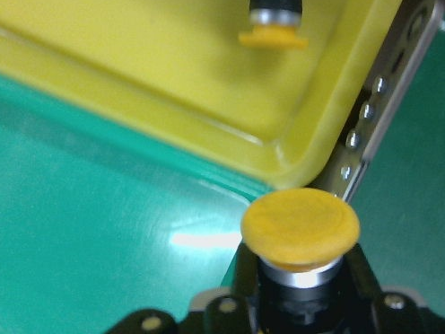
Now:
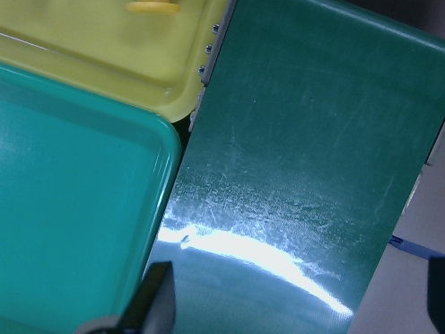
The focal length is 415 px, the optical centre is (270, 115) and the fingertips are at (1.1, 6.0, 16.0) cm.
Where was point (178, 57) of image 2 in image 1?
[284, 103]
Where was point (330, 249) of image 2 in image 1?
out of view
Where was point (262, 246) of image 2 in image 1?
out of view
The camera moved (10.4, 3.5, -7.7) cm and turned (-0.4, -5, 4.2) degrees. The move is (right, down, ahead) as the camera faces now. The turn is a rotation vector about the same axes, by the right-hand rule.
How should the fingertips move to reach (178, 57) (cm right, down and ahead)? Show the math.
Match in image 1: (284, 103)
Lens distortion: small
With the camera's turn undone = (284, 103) rotated by (0.4, 5, -4.2) degrees = (319, 98)
Parallax in x = 319 - 178 = 141 px
Pixels from centre = 319 - 270 = 49 px
Depth = (focal length · move right - pixels from centre · move ahead) / parallax = (415 · 10.4 - 49 · (-7.7)) / 141 = (4316 - (-377.3)) / 141 = 4693.3 / 141 = 33.3 cm
Right of the camera = (x - centre x) · depth / focal length = (178 - 270) · 33.3 / 415 = -7.4 cm
Down from the camera = (y - centre y) · depth / focal length = (57 - 115) · 33.3 / 415 = -4.7 cm
From the fingertips = (right, down, depth) - fingertips = (-7.4, -4.7, 33.3) - (1.1, 6.0, 16.0) = (-8.5, -10.7, 17.3) cm
Between the fingers? no
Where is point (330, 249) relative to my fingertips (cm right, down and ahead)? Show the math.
Match in image 1: out of view, so can't triangulate
Depth by eye ≈ 28.5 cm
Right of the camera = (x - centre x) · depth / focal length = (330 - 270) · 28.5 / 415 = 4.1 cm
Down from the camera = (y - centre y) · depth / focal length = (249 - 115) · 28.5 / 415 = 9.2 cm
From the fingertips = (right, down, depth) - fingertips = (4.1, 9.2, 28.5) - (1.1, 6.0, 16.0) = (3.0, 3.2, 12.5) cm
Between the fingers? no
